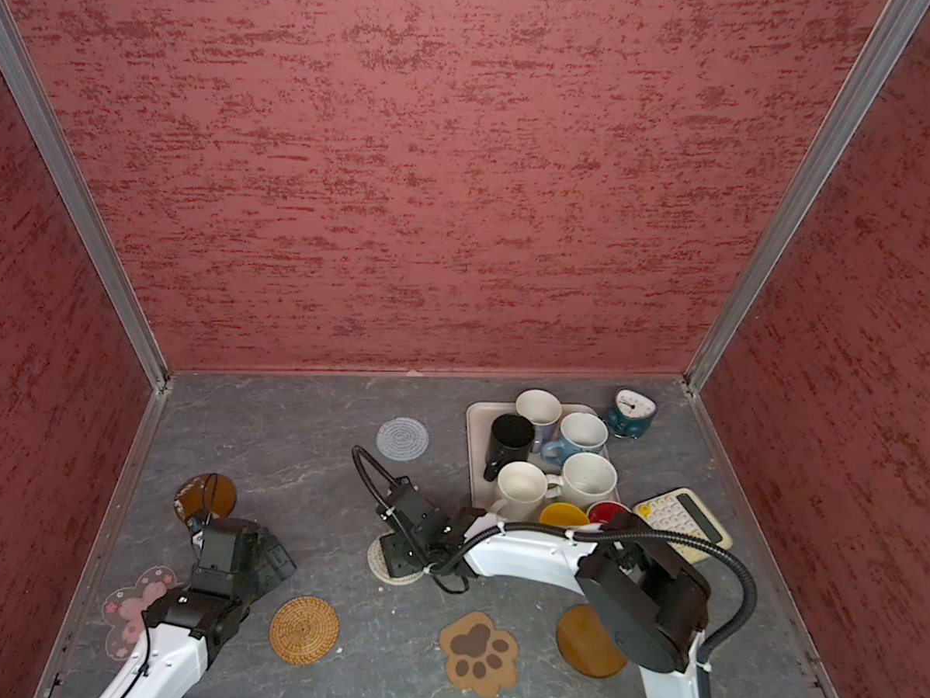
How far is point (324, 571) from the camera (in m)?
0.950
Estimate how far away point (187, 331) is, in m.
1.190
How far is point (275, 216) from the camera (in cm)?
97.7
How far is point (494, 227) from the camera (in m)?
0.984
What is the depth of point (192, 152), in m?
0.896
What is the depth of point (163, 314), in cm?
116.0
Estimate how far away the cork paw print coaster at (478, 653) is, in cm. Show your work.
Edge pixels: (478, 611), (478, 695)
Real size ≈ 12.2 cm
Size in the image = 695 - 611 = 84 px
Focal length ≈ 560 px
Depth = focal length * real size / size in the image = 560 * 12.2 / 84 = 81.3 cm
